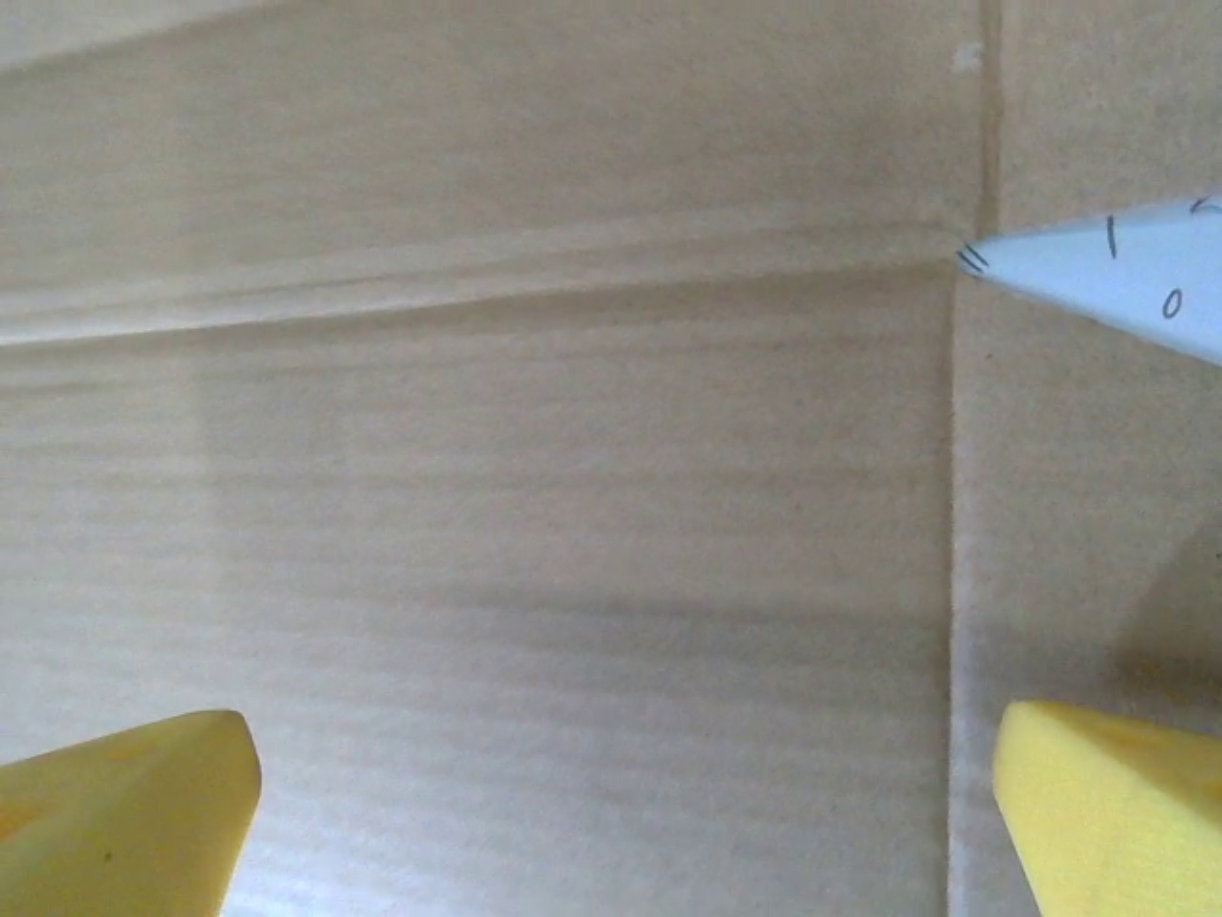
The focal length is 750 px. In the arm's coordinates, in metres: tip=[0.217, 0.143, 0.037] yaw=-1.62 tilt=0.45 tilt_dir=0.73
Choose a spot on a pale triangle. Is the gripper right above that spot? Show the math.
Pale triangle: at (1127, 287)
Where the gripper would land: (676, 663)
Error right in the picture: about 0.058 m
Error up in the picture: about 0.055 m
Picture right, in the arm's axes = (cos(yaw), sin(yaw)) = (cos(-1.62), sin(-1.62)) = (-0.049, -0.999)
Picture up, in the arm's axes = (-sin(yaw), cos(yaw)) = (0.999, -0.049)
Move = error right * picture right + error up * picture up = 0.058 * (-0.049, -0.999) + 0.055 * (0.999, -0.049) = (0.052, -0.061) m
New position = tip + move = (0.217, 0.143) + (0.052, -0.061) = (0.269, 0.082) m
Distance to move = sqrt(0.052^2 + (-0.061)^2) = 0.080 m
Lined up (within 0.02 m)? 0.080 >= 0.02, so no
